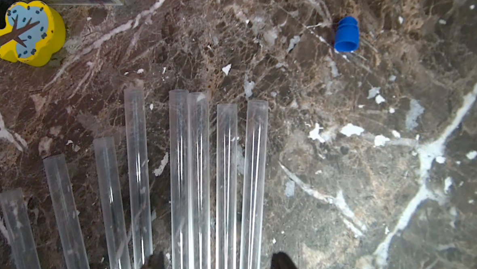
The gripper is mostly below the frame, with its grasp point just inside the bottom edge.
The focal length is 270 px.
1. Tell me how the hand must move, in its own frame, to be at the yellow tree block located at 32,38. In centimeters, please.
It's 14.8 centimeters left, 3.7 centimeters up and 16.2 centimeters forward.
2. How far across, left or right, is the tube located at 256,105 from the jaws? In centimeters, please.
My estimate is 3.2 centimeters right.
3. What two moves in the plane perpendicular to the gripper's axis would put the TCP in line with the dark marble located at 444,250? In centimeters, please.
The in-plane displacement from the gripper axis to the dark marble located at 444,250 amounts to 15.4 centimeters right and 7.1 centimeters down.
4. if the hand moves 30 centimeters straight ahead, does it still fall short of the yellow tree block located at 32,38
no
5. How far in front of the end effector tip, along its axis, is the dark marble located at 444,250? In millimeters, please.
Still 60 millimeters.
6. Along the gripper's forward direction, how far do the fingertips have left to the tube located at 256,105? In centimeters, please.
12.4 centimeters along the approach axis.
